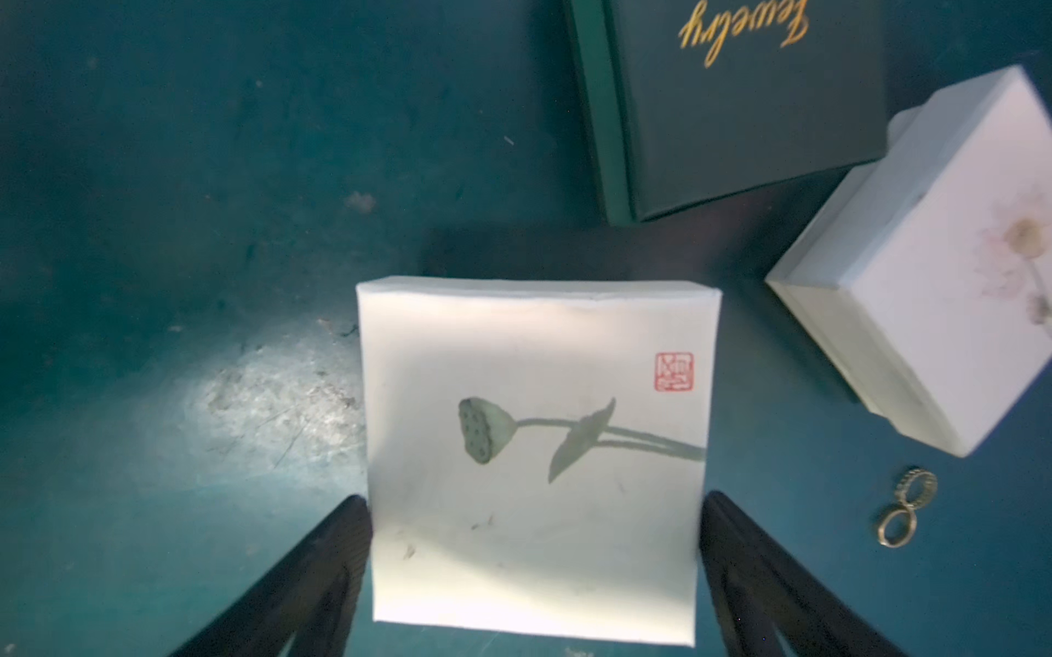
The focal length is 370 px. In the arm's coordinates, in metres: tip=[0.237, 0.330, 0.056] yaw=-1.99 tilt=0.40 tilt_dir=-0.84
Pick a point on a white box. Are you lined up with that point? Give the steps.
White box: at (538, 528)
Going straight down, the gripper lands at: (526, 527)
Offset right in the image ≈ 0.003 m
Offset up in the image ≈ 0.000 m
Image right, in the arm's axes = (cos(yaw), sin(yaw)) = (cos(-1.99), sin(-1.99)) = (-0.407, -0.913)
Image up, in the arm's axes = (-sin(yaw), cos(yaw)) = (0.913, -0.407)
Move = offset right · image right + offset up · image up = 0.003 · (-0.407, -0.913) + 0.000 · (0.913, -0.407) = (-0.001, -0.003) m
Goal = tip + move = (0.237, 0.330) + (-0.001, -0.003) = (0.236, 0.327) m
Length of the move = √((-0.001)² + (-0.003)²) = 0.003 m
Lined up (within 0.02 m)? 0.003 < 0.02, so yes
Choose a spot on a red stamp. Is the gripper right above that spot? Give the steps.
Red stamp: at (674, 370)
Going straight down, the gripper lands at: (526, 527)
Offset right in the image ≈ 0.034 m
Offset up in the image ≈ 0.039 m
Image right, in the arm's axes = (cos(yaw), sin(yaw)) = (cos(-1.99), sin(-1.99)) = (-0.407, -0.913)
Image up, in the arm's axes = (-sin(yaw), cos(yaw)) = (0.913, -0.407)
Move = offset right · image right + offset up · image up = 0.034 · (-0.407, -0.913) + 0.039 · (0.913, -0.407) = (0.022, -0.047) m
Goal = tip + move = (0.237, 0.330) + (0.022, -0.047) = (0.259, 0.283) m
Length of the move = √(0.022² + (-0.047)²) = 0.052 m
Lined up (within 0.02 m)? 0.052 ≥ 0.02, so no
